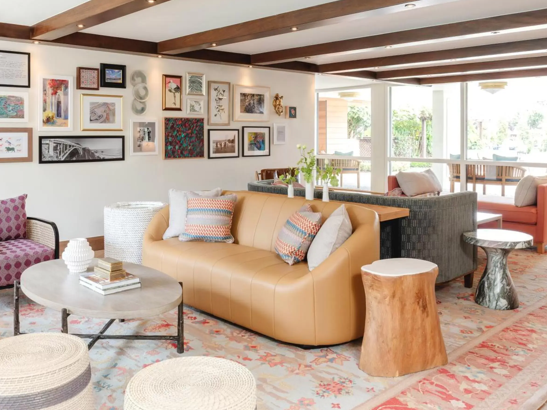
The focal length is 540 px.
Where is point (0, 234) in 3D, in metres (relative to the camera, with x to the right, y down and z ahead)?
(-2.41, 0.26, 4.70)

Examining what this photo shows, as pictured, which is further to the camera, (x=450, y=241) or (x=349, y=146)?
(x=349, y=146)

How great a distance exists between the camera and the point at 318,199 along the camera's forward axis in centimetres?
454

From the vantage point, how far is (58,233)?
478 centimetres

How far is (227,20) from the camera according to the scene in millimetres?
5559

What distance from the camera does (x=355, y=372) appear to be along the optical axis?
3.13 m

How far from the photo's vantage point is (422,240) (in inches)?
176

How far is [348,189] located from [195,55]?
5614mm

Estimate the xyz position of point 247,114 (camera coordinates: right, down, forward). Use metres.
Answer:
(-0.39, -1.34, 8.05)

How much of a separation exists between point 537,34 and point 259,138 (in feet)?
12.8

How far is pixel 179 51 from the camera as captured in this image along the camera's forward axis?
654 cm

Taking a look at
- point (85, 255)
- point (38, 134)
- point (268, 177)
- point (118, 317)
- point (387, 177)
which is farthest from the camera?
point (387, 177)

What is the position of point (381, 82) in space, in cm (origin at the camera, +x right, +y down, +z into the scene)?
(201, -228, 1019)

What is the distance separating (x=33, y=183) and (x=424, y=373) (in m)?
4.71

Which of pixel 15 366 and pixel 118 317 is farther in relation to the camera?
pixel 118 317

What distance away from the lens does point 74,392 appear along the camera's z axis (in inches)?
84.5

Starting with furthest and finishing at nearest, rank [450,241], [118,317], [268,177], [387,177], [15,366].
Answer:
1. [387,177]
2. [268,177]
3. [450,241]
4. [118,317]
5. [15,366]

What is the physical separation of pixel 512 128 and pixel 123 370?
354 inches

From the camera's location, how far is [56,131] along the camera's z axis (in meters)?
6.10

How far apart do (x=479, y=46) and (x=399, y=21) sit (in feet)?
7.09

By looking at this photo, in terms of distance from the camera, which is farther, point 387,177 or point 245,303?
point 387,177

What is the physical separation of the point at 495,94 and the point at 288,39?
210 inches

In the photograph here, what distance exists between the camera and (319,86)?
38.5 feet
